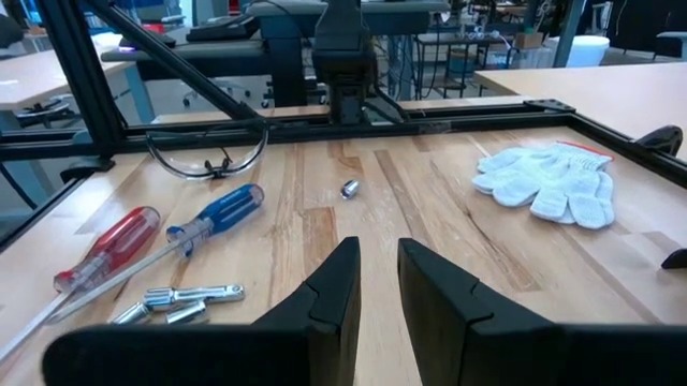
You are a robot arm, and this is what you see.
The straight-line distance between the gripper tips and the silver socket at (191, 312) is 0.195 m.
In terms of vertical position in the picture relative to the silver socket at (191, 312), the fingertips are further up.
